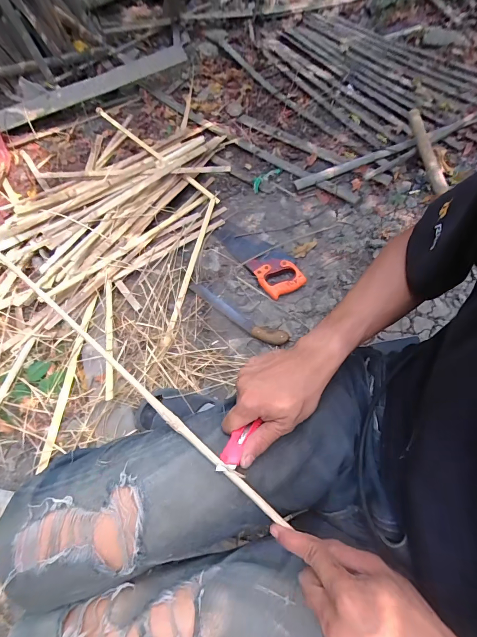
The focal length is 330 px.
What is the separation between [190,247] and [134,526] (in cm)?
82.6

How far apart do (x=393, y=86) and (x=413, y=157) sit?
41.6cm

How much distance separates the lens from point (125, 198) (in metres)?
1.063

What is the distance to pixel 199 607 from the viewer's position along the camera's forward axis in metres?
0.307

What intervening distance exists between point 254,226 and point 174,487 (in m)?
0.845

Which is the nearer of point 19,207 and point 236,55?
point 19,207

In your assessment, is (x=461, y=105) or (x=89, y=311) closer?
(x=89, y=311)

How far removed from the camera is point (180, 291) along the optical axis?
962 millimetres

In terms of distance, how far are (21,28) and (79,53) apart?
0.614ft

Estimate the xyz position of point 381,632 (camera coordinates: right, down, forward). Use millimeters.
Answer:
(107, 234, 241)

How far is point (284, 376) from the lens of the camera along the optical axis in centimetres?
36.7

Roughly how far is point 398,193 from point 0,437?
1.293m

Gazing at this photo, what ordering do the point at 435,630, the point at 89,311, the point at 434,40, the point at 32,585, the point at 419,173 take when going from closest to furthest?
the point at 435,630 → the point at 32,585 → the point at 89,311 → the point at 419,173 → the point at 434,40

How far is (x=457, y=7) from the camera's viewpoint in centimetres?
145.5

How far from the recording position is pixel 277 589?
1.074 ft

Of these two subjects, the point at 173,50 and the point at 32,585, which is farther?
the point at 173,50

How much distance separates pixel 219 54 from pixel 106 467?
170.0 centimetres

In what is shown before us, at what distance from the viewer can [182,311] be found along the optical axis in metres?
0.934

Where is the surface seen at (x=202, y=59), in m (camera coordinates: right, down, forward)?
(-0.153, -1.110, 1.457)

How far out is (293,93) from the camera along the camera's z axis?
128.0 cm

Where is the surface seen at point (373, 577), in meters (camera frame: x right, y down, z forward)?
(0.114, 0.218, 0.273)

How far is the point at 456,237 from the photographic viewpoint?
31.3cm

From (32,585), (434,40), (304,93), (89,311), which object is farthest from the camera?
(434,40)
